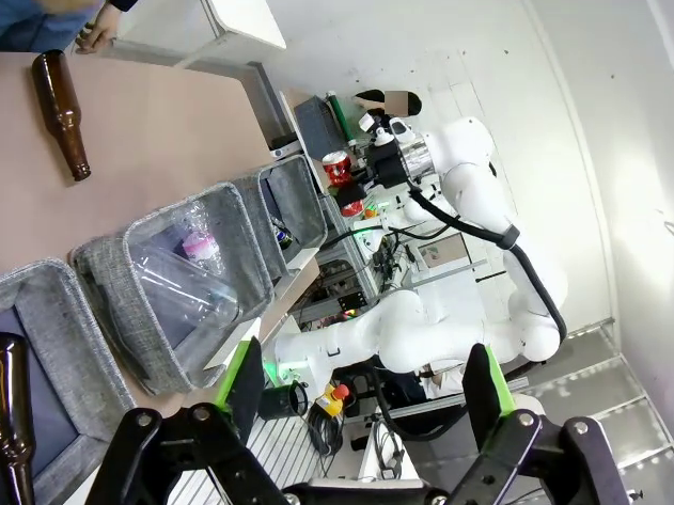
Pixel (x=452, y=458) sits 2.86 m from the camera.
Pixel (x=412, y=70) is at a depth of 2.79 m.
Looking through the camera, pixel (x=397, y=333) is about 0.84 m away.
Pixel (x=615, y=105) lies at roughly 2.00 m from the camera.
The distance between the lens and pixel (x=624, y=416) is 2.23 m.
